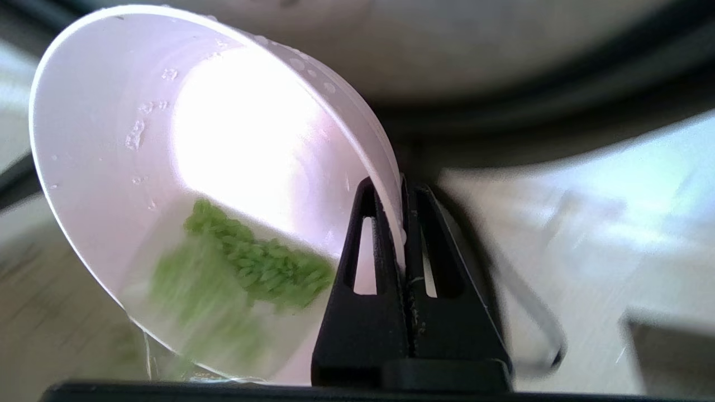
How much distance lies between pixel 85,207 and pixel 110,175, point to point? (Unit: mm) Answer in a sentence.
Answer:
The segment joining pixel 85,207 and pixel 110,175 has a length of 19 millimeters.
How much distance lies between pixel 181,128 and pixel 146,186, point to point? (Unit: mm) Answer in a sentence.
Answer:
The segment joining pixel 181,128 and pixel 146,186 has a length of 37 millimeters.
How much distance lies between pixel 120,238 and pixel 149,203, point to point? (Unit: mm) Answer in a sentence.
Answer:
The segment joining pixel 120,238 and pixel 149,203 has a length of 22 millimeters.
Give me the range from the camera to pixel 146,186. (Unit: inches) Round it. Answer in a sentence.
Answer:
Along the camera's viewing axis, pixel 146,186 is 7 inches out.
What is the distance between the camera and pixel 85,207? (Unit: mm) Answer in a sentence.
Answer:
Pixel 85,207 lies at roughly 169 millimeters from the camera.
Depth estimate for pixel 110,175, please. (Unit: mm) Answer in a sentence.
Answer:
Pixel 110,175 appears at a camera distance of 176 millimeters.
